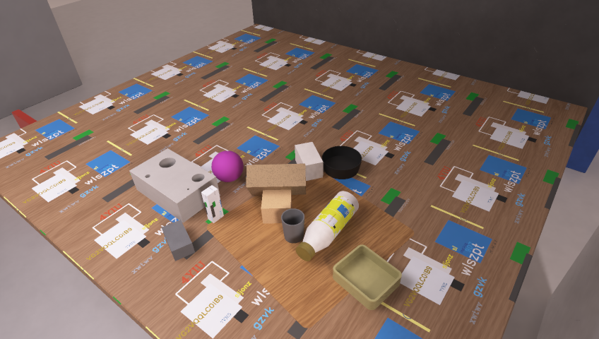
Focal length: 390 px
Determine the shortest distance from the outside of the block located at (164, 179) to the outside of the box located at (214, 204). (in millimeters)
31 millimetres

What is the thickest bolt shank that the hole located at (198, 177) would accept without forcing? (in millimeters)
24 millimetres

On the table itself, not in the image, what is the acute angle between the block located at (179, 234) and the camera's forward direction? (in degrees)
29°

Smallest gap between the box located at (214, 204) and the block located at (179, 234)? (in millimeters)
47 millimetres

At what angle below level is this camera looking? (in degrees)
40°

